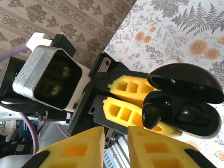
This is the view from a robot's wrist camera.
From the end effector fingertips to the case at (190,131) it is 0.045 m.
